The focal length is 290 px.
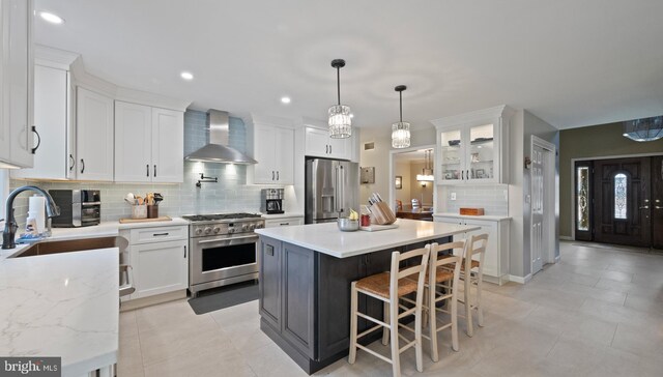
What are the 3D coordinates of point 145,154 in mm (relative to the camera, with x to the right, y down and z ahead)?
(-2230, -404, 3453)

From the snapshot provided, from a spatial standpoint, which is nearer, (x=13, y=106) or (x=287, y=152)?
(x=13, y=106)

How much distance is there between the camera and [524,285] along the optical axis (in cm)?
393

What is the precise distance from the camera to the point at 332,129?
2.60 metres

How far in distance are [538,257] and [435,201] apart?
5.76ft

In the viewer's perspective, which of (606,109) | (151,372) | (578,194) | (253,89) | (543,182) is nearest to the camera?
(151,372)

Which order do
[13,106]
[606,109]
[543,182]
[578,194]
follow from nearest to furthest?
[13,106]
[606,109]
[543,182]
[578,194]

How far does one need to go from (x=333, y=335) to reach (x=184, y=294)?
2246 millimetres

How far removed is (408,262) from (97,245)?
2798 millimetres

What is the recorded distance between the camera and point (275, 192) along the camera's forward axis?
4543 millimetres

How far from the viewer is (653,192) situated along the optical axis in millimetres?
6102

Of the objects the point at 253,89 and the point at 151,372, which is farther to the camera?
the point at 253,89

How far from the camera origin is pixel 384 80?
118 inches

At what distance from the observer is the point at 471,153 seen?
434 cm

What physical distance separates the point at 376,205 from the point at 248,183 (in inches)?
91.4

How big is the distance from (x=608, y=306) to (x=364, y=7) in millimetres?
4047

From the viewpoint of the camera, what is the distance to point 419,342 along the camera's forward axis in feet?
6.63

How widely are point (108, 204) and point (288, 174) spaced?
7.68 feet

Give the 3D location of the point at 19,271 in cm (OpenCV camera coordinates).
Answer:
(-141, 38, 130)

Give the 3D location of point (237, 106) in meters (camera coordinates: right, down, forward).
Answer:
(-1.26, -1.11, 3.88)

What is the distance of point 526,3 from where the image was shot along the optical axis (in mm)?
1799

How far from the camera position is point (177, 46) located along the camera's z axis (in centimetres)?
230

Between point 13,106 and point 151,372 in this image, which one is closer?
point 13,106
